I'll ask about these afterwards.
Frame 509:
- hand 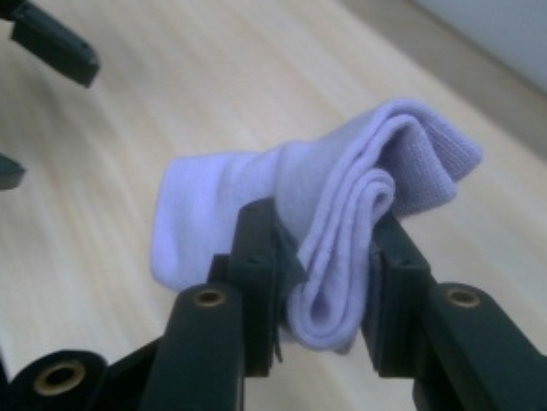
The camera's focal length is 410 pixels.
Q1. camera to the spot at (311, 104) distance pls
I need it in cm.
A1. Measured from the camera, the spot at (311, 104) is 21.3cm away.

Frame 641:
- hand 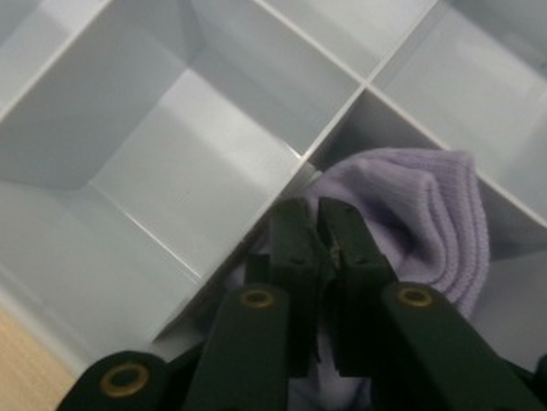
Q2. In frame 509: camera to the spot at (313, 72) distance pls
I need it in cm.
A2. From the lens, the spot at (313, 72) is about 22.2cm away.

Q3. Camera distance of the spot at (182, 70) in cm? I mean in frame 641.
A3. The spot at (182, 70) is at a depth of 15.3cm.

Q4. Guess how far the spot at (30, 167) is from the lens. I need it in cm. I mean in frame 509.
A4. The depth of the spot at (30, 167) is 21.3cm.

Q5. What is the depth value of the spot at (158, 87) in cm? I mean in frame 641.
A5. The z-distance from the camera to the spot at (158, 87) is 14.8cm.

